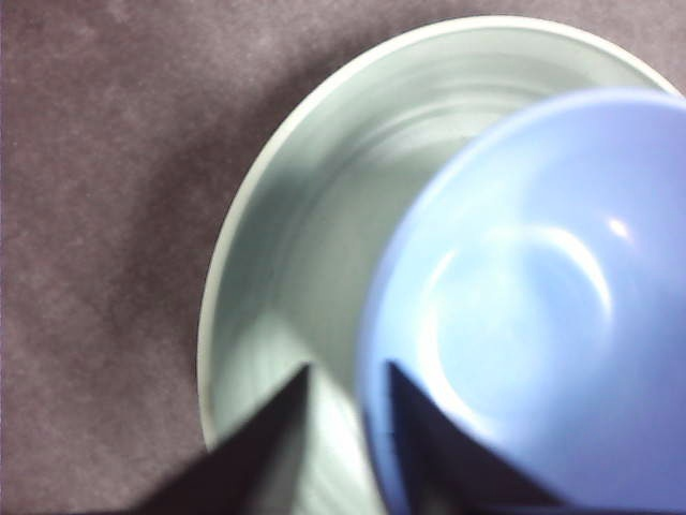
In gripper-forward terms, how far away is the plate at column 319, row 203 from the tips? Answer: about 5 centimetres
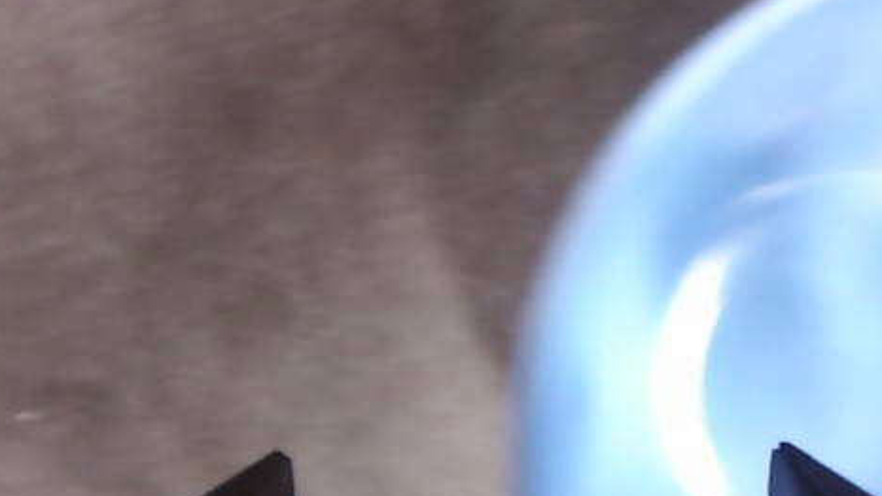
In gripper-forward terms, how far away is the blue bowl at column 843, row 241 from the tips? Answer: about 4 centimetres
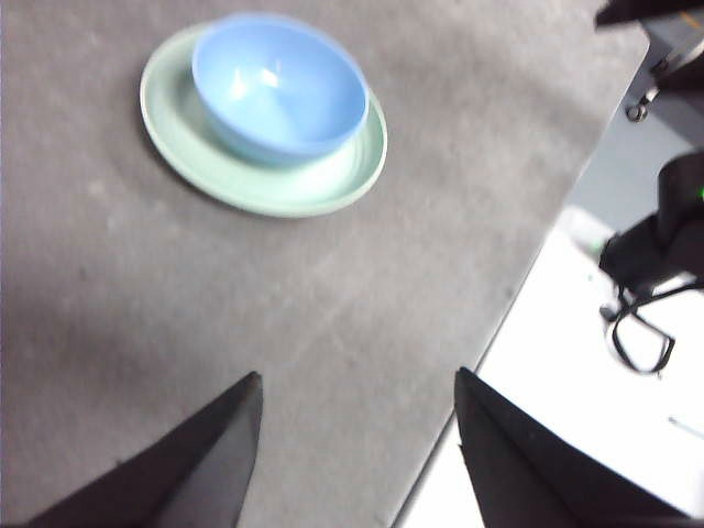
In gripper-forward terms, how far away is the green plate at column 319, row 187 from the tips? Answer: about 31 centimetres
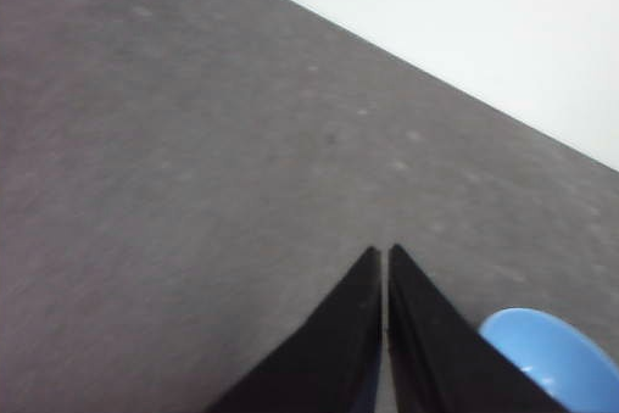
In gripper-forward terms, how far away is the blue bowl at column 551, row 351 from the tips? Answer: about 20 centimetres
